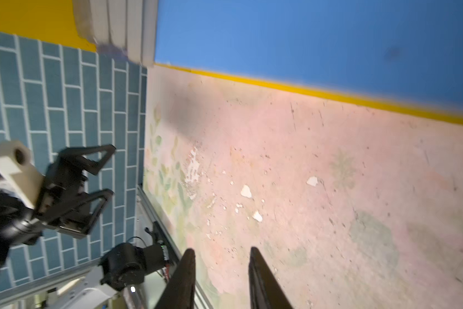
1. What horizontal-and-vertical displacement aligns the gripper with the navy books at (120, 14)? No need to be exact.
Left: 59 mm, up: 106 mm.
2. If the end effector travels 50 mm straight along where it's pointed, does it stop short of the navy books at (120, 14)? True or false?
True.
